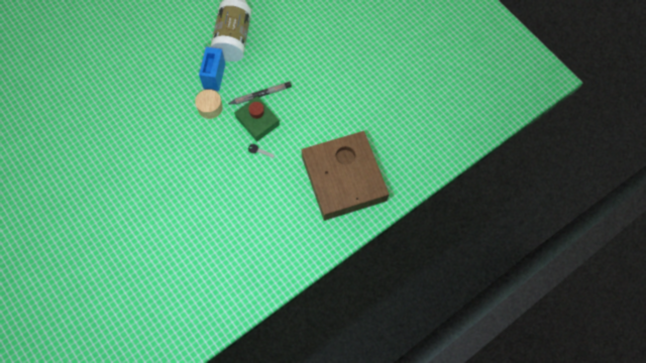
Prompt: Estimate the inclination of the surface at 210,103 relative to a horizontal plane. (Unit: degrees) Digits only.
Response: 0

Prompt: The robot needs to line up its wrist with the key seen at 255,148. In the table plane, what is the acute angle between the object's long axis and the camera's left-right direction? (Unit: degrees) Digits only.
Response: 23

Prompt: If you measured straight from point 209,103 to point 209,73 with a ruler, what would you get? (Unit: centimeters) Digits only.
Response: 6.2

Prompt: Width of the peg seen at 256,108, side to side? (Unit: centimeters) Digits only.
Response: 2.8

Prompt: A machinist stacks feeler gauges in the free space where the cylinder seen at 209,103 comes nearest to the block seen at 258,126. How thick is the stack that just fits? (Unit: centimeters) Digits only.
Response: 3.0

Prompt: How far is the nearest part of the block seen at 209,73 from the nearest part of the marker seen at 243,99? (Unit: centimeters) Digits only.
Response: 3.5

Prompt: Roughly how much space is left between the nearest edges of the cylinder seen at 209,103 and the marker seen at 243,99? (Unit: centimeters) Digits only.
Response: 1.1

